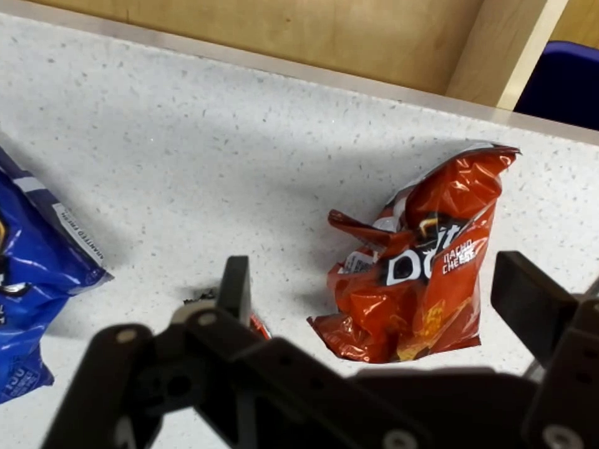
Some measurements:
(1) Are the camera and the spot at (78, 191) separated by more than 60 cm? True or false?
Solution: false
(2) Need depth of the bench at pixel (194, 174) from the camera. Report lengths in centimeters. Roughly is fine.
Solution: The bench at pixel (194, 174) sits about 26 cm away.
(3) Determine the additional camera distance of the red chip bag at pixel (425, 268) over the spot at (529, 330). Report lengths in centimeters. Roughly is fine.
Solution: By about 9 cm.
(4) the spot at (16, 177) further from lens than the spot at (100, 360)
True or false?
Solution: true
(5) The spot at (529, 330) from the red chip bag at pixel (425, 268), distance, in centimeters? Roughly is fine.
Solution: That's roughly 9 cm.
(6) Measure the bench at pixel (194, 174) to the spot at (578, 159), straight line. Report lengths in centimeters. Roughly is fine.
Solution: Around 22 cm.
